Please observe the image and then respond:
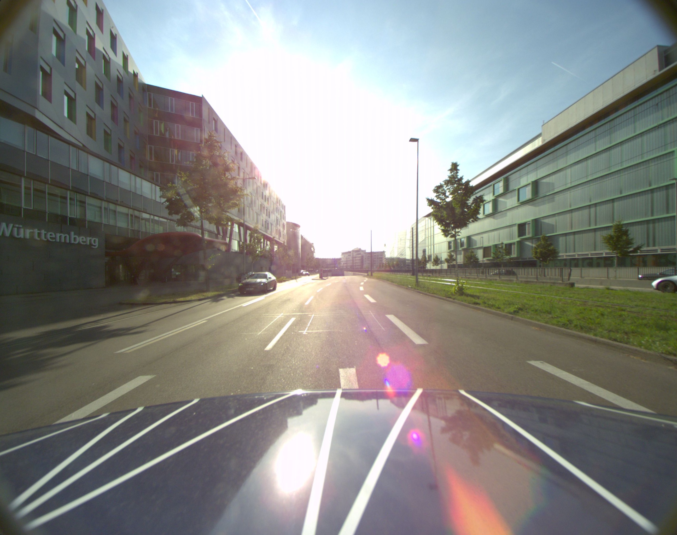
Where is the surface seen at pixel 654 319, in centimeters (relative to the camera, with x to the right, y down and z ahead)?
(905, 140, 685)

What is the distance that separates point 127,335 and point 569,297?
688 inches

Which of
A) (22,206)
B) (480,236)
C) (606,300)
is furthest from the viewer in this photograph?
(480,236)

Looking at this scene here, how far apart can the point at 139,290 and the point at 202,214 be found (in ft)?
29.8

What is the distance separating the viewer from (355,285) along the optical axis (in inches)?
901

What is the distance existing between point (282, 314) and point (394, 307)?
4.51m

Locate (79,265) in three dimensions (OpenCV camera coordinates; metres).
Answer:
(-20.20, -0.37, 18.45)

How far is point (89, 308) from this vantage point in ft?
37.0

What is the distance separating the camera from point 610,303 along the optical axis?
32.1ft

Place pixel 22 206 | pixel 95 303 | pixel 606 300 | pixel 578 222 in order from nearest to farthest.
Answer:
1. pixel 606 300
2. pixel 95 303
3. pixel 22 206
4. pixel 578 222

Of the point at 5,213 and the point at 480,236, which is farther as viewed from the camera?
the point at 480,236

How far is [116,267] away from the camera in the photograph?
27.0 m

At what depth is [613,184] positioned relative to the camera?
32403 mm

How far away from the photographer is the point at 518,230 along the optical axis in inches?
1899

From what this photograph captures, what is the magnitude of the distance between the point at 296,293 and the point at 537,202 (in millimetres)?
51029

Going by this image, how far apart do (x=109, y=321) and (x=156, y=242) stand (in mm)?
18865

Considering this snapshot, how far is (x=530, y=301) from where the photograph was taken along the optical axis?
1035 centimetres

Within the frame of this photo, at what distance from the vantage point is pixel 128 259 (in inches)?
981

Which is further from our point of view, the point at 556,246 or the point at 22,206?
the point at 556,246

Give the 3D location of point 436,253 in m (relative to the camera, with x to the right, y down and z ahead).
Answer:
(31.42, -5.47, 77.61)

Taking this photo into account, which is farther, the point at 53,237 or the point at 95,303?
the point at 53,237

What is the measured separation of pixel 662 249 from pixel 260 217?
68.9m

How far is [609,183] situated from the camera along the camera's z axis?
107 ft
